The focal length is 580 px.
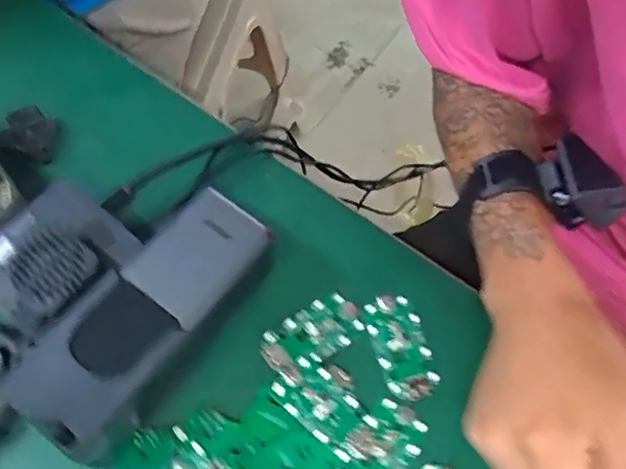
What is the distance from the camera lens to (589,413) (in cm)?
25.5

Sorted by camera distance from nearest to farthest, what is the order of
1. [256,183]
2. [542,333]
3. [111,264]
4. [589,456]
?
[589,456]
[542,333]
[111,264]
[256,183]

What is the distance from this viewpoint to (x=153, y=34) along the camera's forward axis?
63.4 cm

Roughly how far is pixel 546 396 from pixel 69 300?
244 mm

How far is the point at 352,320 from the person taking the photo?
36.6 cm

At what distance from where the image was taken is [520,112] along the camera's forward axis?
0.390 m

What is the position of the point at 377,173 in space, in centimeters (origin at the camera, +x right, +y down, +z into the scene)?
(13.0, -12.2, 116.0)

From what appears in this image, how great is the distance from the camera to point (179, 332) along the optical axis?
12.20 inches

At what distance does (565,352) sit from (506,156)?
5.39 inches

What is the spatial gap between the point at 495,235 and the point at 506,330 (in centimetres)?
5.9

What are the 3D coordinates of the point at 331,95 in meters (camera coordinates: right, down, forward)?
(0.041, -0.307, 1.284)

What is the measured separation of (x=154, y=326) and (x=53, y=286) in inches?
2.36

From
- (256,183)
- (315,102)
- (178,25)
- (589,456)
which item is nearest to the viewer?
(589,456)

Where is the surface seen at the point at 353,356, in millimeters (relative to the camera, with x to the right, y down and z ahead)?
(25, 75, 357)

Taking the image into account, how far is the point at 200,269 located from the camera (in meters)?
0.323

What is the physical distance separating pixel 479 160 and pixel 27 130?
0.312 metres

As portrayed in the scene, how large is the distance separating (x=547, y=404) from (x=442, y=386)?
3.71 inches

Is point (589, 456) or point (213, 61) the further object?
point (213, 61)

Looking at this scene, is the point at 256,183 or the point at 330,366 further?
the point at 256,183

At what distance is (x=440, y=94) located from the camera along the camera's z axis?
1.372 ft

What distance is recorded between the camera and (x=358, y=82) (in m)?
1.294

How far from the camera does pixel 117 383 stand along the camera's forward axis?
0.957 feet

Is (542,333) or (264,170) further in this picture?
(264,170)
